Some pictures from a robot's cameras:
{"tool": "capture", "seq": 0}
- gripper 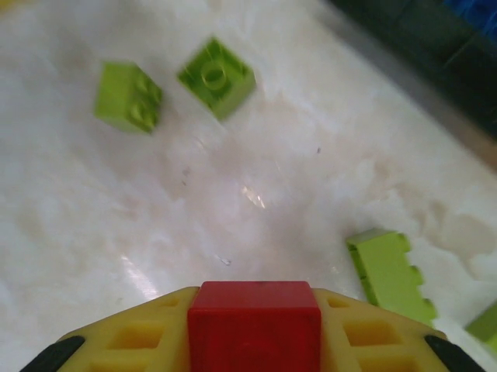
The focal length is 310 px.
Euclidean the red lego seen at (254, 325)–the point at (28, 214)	19.3 centimetres.
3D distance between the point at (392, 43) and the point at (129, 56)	15.6 centimetres.
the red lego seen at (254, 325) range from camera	6.8 centimetres.
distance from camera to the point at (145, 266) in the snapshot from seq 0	18.3 centimetres.
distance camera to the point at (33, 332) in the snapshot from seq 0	18.8 centimetres.
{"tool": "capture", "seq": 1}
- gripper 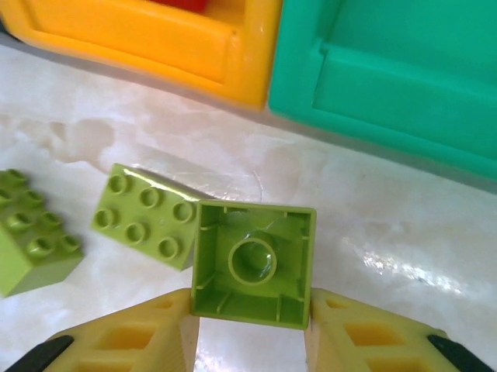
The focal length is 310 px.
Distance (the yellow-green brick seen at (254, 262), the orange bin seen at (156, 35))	8.9 centimetres.
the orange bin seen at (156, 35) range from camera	11.1 centimetres.
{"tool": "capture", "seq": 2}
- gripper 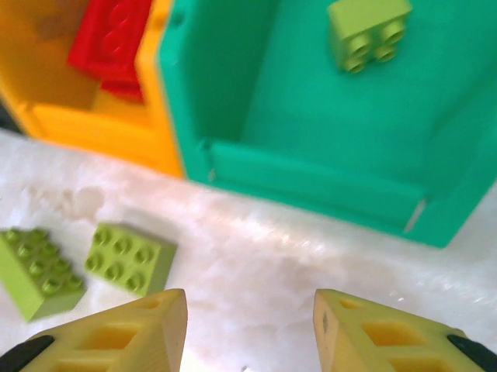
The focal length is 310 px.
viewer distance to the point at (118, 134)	16.1 centimetres.
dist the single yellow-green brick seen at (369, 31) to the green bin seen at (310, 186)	7.7 centimetres.
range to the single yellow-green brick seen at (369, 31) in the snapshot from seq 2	13.8 centimetres.
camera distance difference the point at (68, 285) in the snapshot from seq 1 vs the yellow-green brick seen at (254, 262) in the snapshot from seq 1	6.1 centimetres.
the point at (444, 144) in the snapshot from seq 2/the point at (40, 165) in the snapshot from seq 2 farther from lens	The point at (40, 165) in the snapshot from seq 2.
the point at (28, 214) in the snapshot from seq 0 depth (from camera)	19.6 centimetres.
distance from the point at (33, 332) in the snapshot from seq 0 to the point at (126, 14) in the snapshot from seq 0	21.3 centimetres.
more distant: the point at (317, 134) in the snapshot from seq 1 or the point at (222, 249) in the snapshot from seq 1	The point at (317, 134) in the snapshot from seq 1.
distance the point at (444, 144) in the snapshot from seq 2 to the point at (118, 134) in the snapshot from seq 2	15.4 centimetres.
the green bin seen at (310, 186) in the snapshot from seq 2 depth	13.0 centimetres.
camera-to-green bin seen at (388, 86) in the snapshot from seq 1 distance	9.2 centimetres.
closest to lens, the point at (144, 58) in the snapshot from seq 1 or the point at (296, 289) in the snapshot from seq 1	The point at (296, 289) in the snapshot from seq 1.
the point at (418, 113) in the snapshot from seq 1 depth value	9.5 centimetres.
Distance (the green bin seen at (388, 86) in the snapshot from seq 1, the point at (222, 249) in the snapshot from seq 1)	7.2 centimetres.
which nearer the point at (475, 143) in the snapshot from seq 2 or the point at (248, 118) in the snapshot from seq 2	The point at (475, 143) in the snapshot from seq 2.
